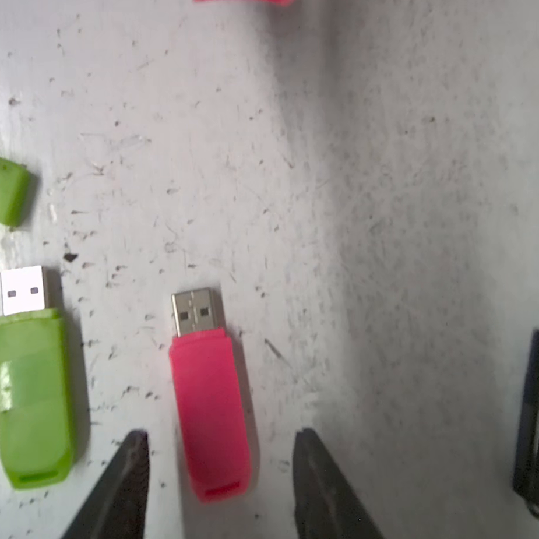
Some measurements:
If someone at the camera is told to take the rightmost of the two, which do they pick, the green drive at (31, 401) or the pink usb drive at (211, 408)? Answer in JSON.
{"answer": "the pink usb drive"}
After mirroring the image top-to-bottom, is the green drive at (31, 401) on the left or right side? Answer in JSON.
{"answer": "left"}
